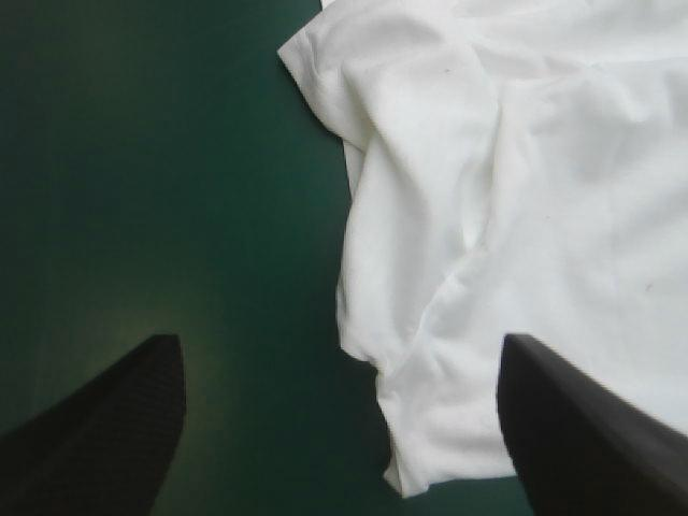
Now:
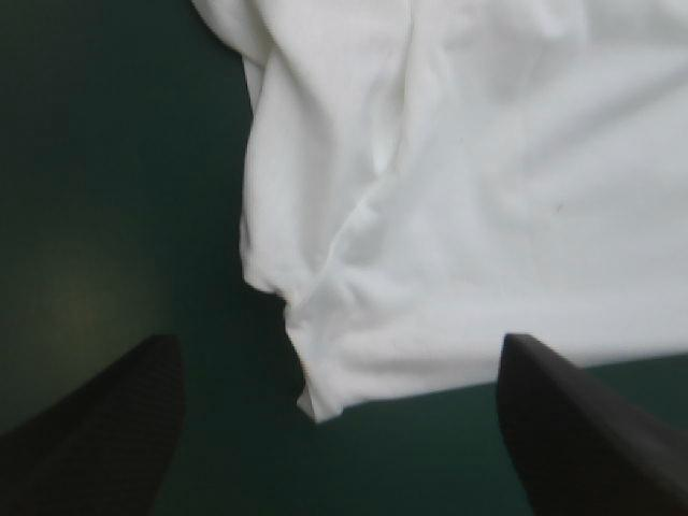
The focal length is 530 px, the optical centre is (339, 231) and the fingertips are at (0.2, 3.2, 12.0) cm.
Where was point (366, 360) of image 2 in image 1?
[452, 436]
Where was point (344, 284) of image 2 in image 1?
[433, 355]
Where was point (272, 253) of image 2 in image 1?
[367, 322]
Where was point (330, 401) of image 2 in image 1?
[418, 477]
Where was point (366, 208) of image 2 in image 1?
[455, 281]
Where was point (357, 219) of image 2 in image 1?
[446, 293]
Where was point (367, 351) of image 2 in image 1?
[454, 426]
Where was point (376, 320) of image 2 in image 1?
[463, 395]
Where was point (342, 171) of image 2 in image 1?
[434, 246]
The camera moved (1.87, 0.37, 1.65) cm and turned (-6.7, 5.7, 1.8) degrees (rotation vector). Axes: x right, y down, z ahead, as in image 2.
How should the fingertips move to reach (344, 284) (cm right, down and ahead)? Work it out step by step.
Same point in image 1: (433, 355)
Lens distortion: small
Corrected for the turn = (433, 355) rotated by (6.7, -5.7, -1.8) degrees = (381, 288)
Disparity in x = 381 − 344 = 37 px
Pixels from centre = 381 − 339 = 42 px
Depth = (focal length × move right − pixels from centre × move ahead) / disparity = (530 × 1.87 − 42 × 1.65) / 37 = (991.1 − 69.3) / 37 = 921.8 / 37 = 24.9 cm
Right of the camera = (x − centre x) × depth / focal length = (344 − 339) × 24.9 / 530 = 0.2 cm
Down from the camera = (y − centre y) × depth / focal length = (284 − 231) × 24.9 / 530 = 2.5 cm
Offset = (right, down, depth) − fingertips = (0.2, 2.5, 24.9) − (0.2, 3.2, 12.0) = (0.0, -0.7, 12.9) cm
Is that point where the fingertips would close? no
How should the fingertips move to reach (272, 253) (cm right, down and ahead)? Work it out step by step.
Same point in image 1: (367, 322)
Lens distortion: small
Corrected for the turn = (367, 322) rotated by (6.7, -5.7, -1.8) degrees = (316, 259)
Disparity in x = 316 − 272 = 44 px
Pixels from centre = 316 − 339 = -23 px
Depth = (focal length × move right − pixels from centre × move ahead) / disparity = (530 × 1.87 − (-23) × 1.65) / 44 = (991.1 − (-37.95)) / 44 = 1029.05 / 44 = 23.4 cm
Right of the camera = (x − centre x) × depth / focal length = (272 − 339) × 23.4 / 530 = -3.0 cm
Down from the camera = (y − centre y) × depth / focal length = (253 − 231) × 23.4 / 530 = 1.0 cm
Offset = (right, down, depth) − fingertips = (-3.0, 1.0, 23.4) − (0.2, 3.2, 12.0) = (-3.2, -2.2, 11.4) cm
Is that point where the fingertips would close? no
